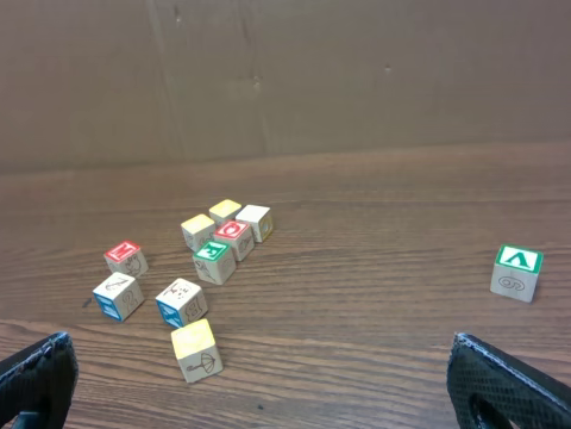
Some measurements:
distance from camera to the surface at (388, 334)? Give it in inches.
It's 12.1 inches away.
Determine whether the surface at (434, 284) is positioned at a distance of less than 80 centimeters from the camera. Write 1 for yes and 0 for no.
1
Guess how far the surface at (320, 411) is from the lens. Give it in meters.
That's 0.261 meters.
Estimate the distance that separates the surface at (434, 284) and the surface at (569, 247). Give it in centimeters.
Approximately 13.2 centimeters.
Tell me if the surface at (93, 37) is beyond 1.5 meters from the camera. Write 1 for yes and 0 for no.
0
